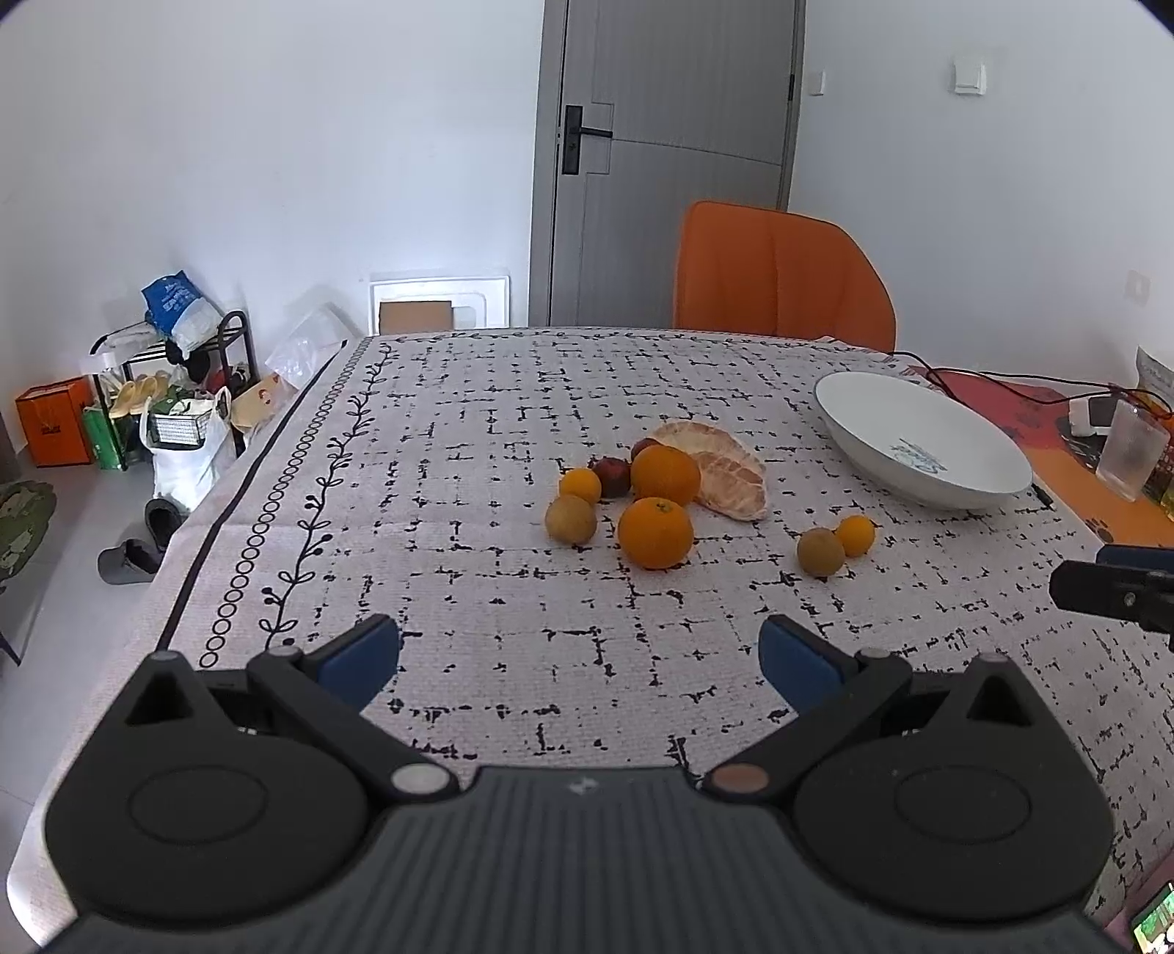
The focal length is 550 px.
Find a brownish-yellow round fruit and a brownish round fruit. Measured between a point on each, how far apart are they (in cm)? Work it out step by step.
Brownish-yellow round fruit: at (569, 514), depth: about 29.2 cm
Brownish round fruit: at (613, 472), depth: about 33.1 cm
Gap across the image: about 3.6 cm
Depth gap = 33.1 - 29.2 = 3.9 cm
Distance = sqrt(gap across the image^2 + depth gap^2) = sqrt(3.6^2 + 3.9^2) = 5.3 cm
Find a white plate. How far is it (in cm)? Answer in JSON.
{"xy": [935, 452], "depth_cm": 41.3}
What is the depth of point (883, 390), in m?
0.458
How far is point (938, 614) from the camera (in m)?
0.256
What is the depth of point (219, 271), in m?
1.482
